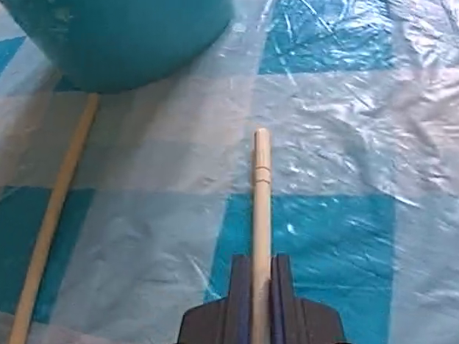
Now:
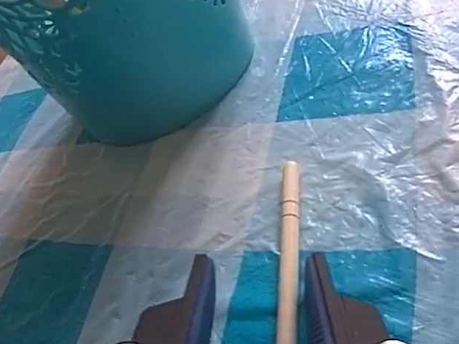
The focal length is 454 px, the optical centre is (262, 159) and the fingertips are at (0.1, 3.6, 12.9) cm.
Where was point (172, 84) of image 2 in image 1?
[158, 34]
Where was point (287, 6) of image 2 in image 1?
out of view
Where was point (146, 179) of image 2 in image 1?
[128, 126]
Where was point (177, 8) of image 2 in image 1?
out of view
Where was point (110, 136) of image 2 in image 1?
[93, 83]
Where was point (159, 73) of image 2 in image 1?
[148, 23]
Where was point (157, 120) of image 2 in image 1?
[141, 69]
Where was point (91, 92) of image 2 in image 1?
[78, 39]
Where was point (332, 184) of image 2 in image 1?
[314, 133]
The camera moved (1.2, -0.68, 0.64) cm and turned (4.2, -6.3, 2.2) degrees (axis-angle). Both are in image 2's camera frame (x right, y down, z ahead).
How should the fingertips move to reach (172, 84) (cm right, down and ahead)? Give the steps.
Same point in image 1: (158, 34)
Lens distortion: too large to triangulate
Depth by eye ≈ 18.2 cm
Right of the camera = (x − centre x) × depth / focal length = (172 − 262) × 18.2 / 454 = -3.6 cm
Down from the camera = (y − centre y) × depth / focal length = (84 − 159) × 18.2 / 454 = -3.0 cm
From the fingertips = (right, down, depth) − fingertips = (-3.6, -3.0, 18.2) − (0.1, 3.6, 12.9) = (-3.7, -6.6, 5.3) cm
Between the fingers? no
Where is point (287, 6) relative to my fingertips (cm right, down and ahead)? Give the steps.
Same point in image 1: out of view, so can't triangulate
Depth by eye ≈ 23.1 cm
Right of the camera ≈ 1.3 cm
Down from the camera ≈ -8.1 cm
From the fingertips = (right, down, depth) − fingertips = (1.3, -8.1, 23.1) − (0.1, 3.6, 12.9) = (1.2, -11.7, 10.2) cm
Between the fingers? no
